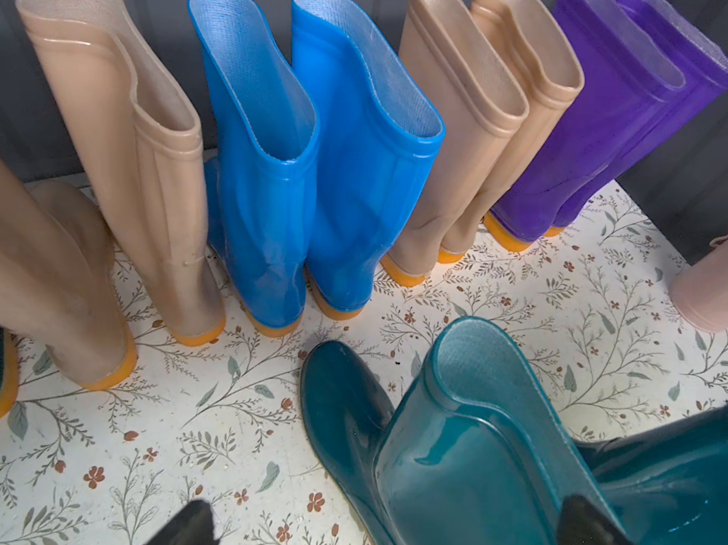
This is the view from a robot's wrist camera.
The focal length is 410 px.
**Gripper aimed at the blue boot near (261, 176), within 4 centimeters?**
No.

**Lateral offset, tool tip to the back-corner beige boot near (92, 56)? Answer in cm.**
Left: 18.5 centimeters.

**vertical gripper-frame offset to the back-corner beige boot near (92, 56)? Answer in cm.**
Up: 9.5 centimeters.

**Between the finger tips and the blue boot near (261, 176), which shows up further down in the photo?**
The finger tips.

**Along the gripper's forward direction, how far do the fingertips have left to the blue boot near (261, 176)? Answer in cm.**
Roughly 17.6 centimeters.

